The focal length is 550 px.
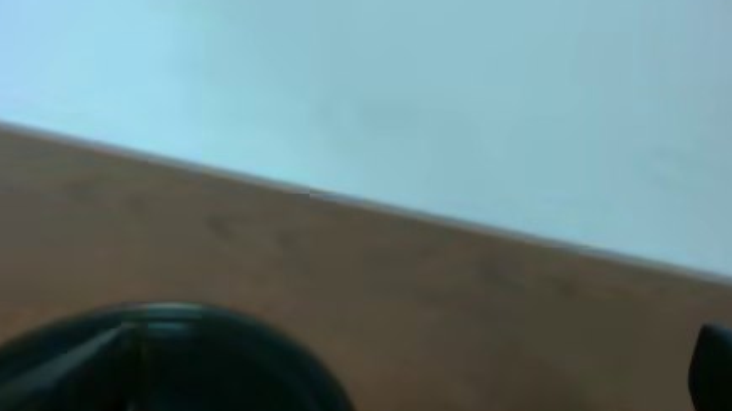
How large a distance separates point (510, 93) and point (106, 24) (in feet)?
1.651

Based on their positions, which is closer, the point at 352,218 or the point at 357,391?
the point at 357,391

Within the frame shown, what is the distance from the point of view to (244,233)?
66.8 cm

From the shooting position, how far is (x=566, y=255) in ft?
2.182

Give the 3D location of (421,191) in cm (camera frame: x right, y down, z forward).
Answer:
(7.2, -1.9, 69.6)

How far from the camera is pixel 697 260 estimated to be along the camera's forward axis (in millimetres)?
641

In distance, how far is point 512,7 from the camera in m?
0.541

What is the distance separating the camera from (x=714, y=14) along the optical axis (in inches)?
19.34

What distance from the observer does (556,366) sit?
0.525 m

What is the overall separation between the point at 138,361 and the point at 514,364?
48.2 centimetres

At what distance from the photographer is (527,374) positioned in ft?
1.695

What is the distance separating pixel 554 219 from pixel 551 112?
146 millimetres

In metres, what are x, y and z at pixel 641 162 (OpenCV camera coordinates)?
(0.314, -0.048, 0.593)

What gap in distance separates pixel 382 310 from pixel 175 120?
388 mm

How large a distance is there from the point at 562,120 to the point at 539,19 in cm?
11.8

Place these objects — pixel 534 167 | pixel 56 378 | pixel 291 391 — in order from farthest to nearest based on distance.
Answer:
pixel 534 167 → pixel 291 391 → pixel 56 378

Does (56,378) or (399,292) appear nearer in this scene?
(56,378)

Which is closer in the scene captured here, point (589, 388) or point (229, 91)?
point (589, 388)

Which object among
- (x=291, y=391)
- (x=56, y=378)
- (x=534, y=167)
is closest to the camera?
(x=56, y=378)

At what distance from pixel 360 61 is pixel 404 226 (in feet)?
0.694

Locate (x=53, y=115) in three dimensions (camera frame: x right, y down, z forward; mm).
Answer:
(-442, -129, 804)

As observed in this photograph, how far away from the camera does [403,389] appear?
49.8 cm

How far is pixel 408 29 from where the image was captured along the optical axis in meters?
0.585
